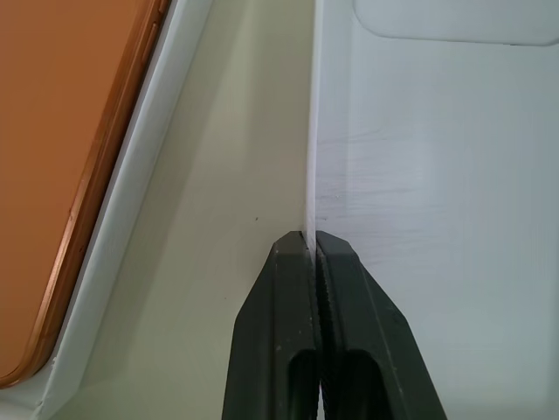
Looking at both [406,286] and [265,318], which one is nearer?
[265,318]

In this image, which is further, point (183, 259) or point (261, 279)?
point (183, 259)

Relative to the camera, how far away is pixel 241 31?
112 millimetres

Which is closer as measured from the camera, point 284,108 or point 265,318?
point 265,318

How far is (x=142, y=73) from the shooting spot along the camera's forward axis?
0.093m

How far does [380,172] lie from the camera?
109 millimetres

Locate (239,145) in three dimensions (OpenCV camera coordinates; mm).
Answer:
(-11, -21, 111)

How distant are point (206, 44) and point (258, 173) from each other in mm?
46

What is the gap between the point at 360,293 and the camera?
0.068m

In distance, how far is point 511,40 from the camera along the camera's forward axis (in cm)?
11.4

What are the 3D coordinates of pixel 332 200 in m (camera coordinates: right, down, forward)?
(0.018, -0.003, 0.108)

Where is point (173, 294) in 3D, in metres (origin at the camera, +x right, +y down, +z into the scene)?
(-0.032, 0.026, 0.106)

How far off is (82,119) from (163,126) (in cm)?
2.3

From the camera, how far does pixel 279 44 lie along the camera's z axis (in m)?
0.112

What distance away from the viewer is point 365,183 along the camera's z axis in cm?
10.9

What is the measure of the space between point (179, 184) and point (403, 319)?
0.248 ft

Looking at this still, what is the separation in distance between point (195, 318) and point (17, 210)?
5.6 cm

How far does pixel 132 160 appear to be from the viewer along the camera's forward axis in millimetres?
93

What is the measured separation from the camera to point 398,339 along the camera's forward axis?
0.061 meters

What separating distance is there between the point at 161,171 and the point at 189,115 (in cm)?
2.0

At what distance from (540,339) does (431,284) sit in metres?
0.039
